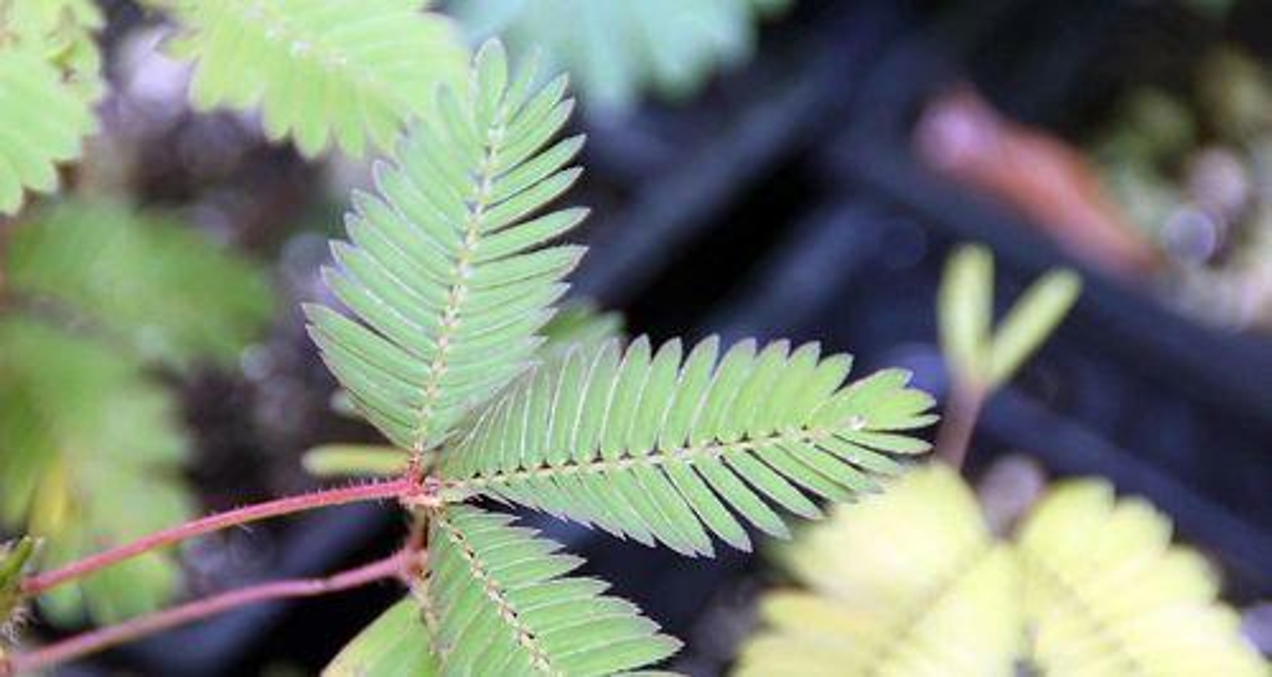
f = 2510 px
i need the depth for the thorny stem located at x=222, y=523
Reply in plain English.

The z-distance from the camera to the thorny stem located at x=222, y=523 is 20.1 cm.

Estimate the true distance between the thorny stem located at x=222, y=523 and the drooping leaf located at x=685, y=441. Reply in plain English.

Taking depth into account, the thorny stem located at x=222, y=523 and the drooping leaf located at x=685, y=441 are 3.8 cm apart.

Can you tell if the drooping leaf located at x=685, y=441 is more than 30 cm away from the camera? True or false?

False

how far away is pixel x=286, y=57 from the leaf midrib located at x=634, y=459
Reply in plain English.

distance from the leaf midrib located at x=634, y=459 to pixel x=286, y=57 is roughly 5.4 cm

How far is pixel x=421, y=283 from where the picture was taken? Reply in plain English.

The range from the camera to pixel x=421, y=283 is 20.7 cm.

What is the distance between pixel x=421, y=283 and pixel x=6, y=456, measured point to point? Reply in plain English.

Pixel x=421, y=283 and pixel x=6, y=456 sit about 9.7 cm from each other.

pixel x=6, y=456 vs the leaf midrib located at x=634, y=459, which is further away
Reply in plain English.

Of the pair pixel x=6, y=456 and the leaf midrib located at x=634, y=459, the one farther out is pixel x=6, y=456.

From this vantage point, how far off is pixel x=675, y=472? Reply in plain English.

The camera is separated from pixel x=675, y=472 by 20.2 cm.

